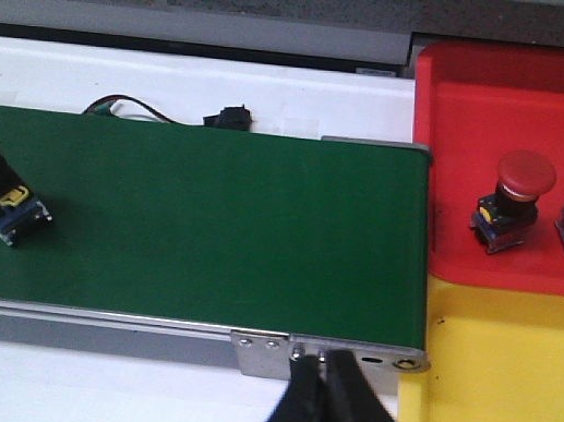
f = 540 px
| breadth of the red button at 526,173 | 4 centimeters |
| the red tray at 492,100 observed depth | 50 centimeters |
| depth of the red button at 526,173 | 35 centimeters |
| camera range to the yellow tray at 540,406 | 35 centimeters |
